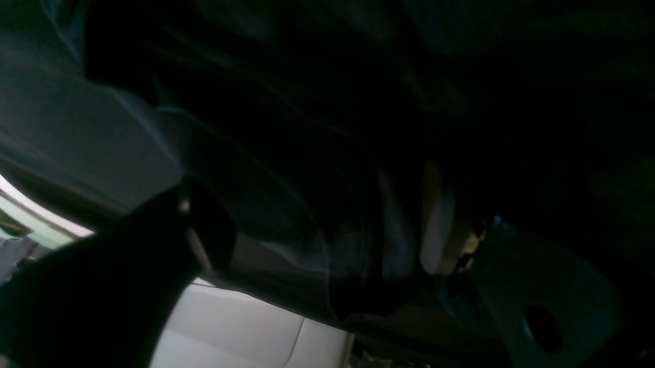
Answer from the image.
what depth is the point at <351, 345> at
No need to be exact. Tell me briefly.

Somewhere near 40 cm.

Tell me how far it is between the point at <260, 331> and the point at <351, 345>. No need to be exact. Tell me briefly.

Close to 17 cm.

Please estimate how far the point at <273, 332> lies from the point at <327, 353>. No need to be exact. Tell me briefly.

Somewhere around 11 cm.

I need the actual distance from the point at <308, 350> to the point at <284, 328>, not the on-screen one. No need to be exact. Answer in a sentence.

It's about 6 cm.

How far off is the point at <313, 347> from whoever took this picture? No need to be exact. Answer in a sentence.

The camera is 42 cm from the point at <313, 347>.

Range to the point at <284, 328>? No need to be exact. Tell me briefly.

Somewhere near 45 cm.

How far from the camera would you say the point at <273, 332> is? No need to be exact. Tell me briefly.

About 46 cm.

